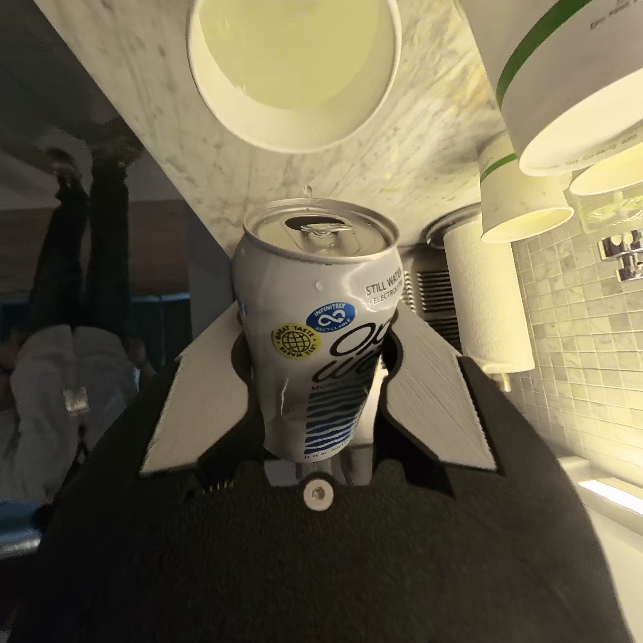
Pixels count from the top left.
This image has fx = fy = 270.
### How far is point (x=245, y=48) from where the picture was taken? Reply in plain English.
Point (x=245, y=48) sits about 135 millimeters away.

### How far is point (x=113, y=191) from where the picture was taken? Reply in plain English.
Point (x=113, y=191) sits about 1295 millimeters away.

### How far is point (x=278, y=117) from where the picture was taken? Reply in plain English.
Point (x=278, y=117) sits about 155 millimeters away.

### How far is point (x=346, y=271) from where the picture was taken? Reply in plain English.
Point (x=346, y=271) sits about 78 millimeters away.

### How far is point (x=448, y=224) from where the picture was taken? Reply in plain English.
Point (x=448, y=224) sits about 520 millimeters away.

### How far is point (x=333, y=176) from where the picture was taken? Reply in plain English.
Point (x=333, y=176) sits about 363 millimeters away.

